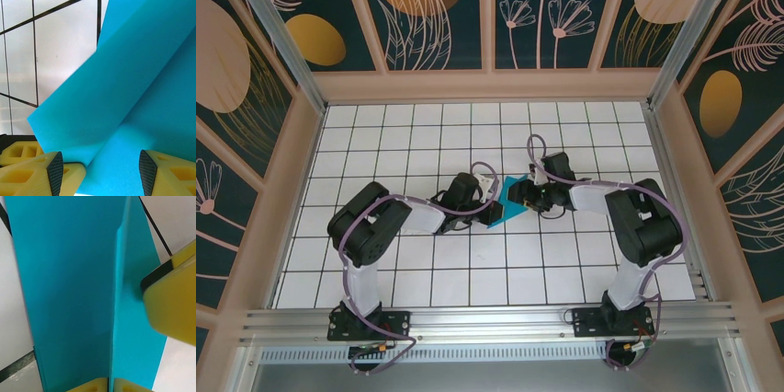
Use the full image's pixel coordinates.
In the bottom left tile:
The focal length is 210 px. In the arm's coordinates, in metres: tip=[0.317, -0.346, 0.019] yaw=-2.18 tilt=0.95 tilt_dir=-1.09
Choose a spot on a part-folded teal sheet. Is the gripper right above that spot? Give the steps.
Part-folded teal sheet: at (65, 272)
Going straight down, the gripper lands at: (99, 388)
Gap right in the picture ≈ -0.021 m
Gap up in the picture ≈ 0.055 m
Picture right, in the arm's axes = (cos(yaw), sin(yaw)) = (cos(-2.18), sin(-2.18)) = (-0.572, -0.820)
Picture up, in the arm's axes = (-sin(yaw), cos(yaw)) = (0.820, -0.572)
Move = gap right × picture right + gap up × picture up = -0.021 × (-0.572, -0.820) + 0.055 × (0.820, -0.572) = (0.057, -0.014) m
New position = tip + move = (0.317, -0.346) + (0.057, -0.014) = (0.374, -0.360) m
Distance to move = √(0.057² + (-0.014)²) = 0.059 m
Lined up (within 0.02 m)? 0.059 ≥ 0.02, so no
